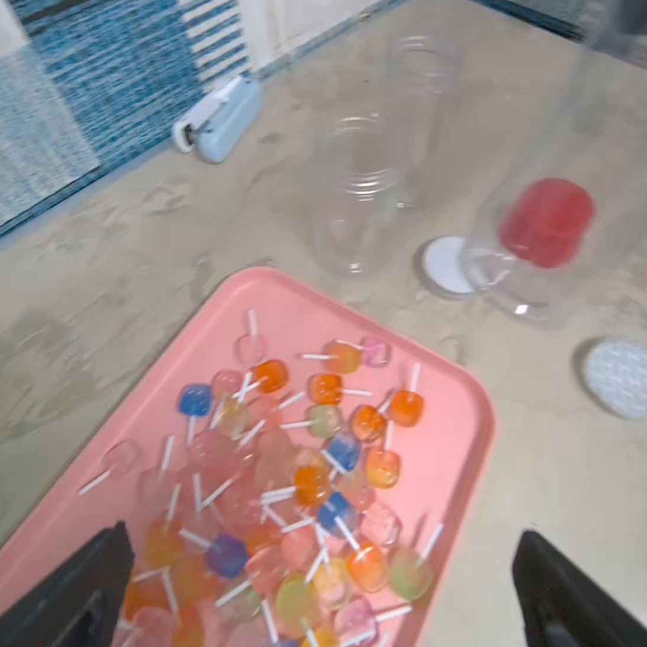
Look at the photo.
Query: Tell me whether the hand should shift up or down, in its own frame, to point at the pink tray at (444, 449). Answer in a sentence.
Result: It's down in the gripper's frame.
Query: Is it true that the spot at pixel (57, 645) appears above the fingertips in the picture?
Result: No.
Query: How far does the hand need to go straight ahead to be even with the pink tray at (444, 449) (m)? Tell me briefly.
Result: 0.13 metres ahead.
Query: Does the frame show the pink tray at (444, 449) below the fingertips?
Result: No.
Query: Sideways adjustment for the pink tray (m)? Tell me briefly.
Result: Around 0.08 metres right.
